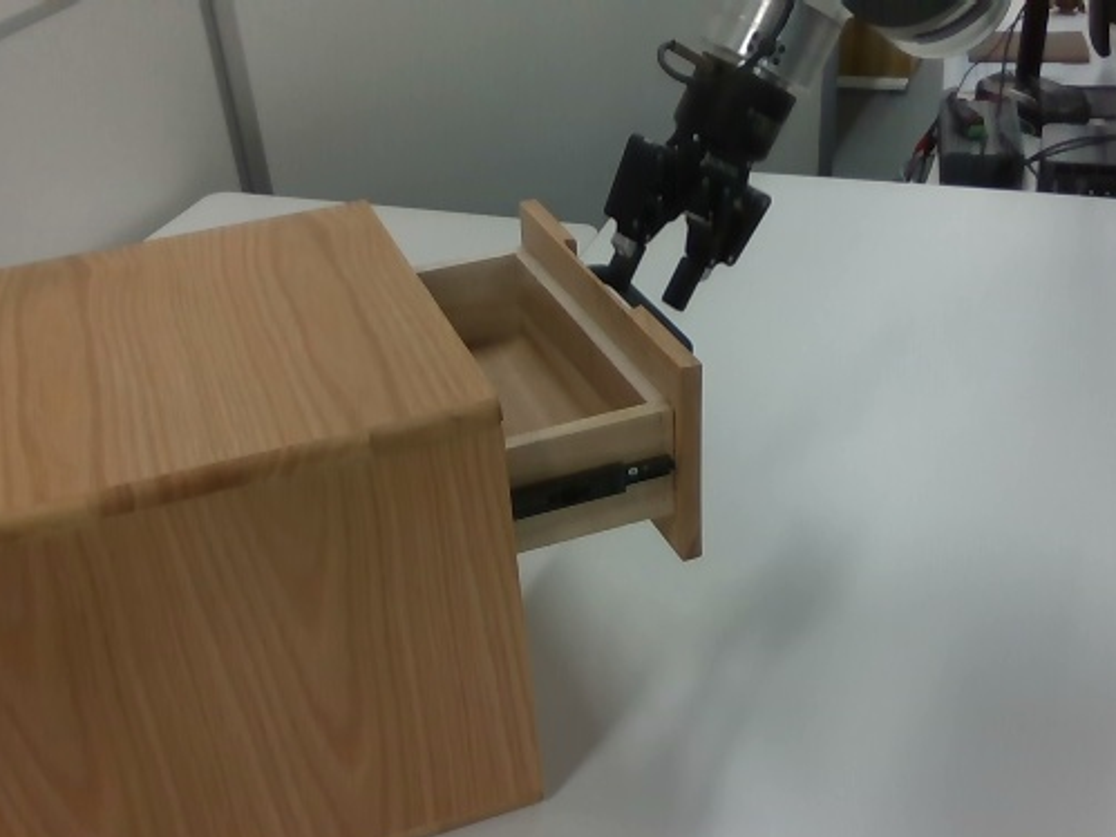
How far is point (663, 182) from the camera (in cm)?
97.8
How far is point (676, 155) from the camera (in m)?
0.955
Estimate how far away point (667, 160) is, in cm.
95.6
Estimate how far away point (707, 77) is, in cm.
94.8
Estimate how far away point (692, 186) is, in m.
0.966
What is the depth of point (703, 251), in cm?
102.9
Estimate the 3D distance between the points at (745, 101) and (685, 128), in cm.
4.6
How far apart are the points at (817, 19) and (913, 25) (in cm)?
10.5
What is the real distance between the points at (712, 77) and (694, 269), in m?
0.144
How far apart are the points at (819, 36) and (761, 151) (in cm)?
8.4
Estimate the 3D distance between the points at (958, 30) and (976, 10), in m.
0.020
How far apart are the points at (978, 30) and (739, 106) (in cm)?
16.2
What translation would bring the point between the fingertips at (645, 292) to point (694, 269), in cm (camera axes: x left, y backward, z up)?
-3.8, -1.1, 1.9
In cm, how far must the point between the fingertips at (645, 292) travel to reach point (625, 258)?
4.8
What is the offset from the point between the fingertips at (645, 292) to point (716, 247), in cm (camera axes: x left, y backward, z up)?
-5.4, -0.2, 3.4
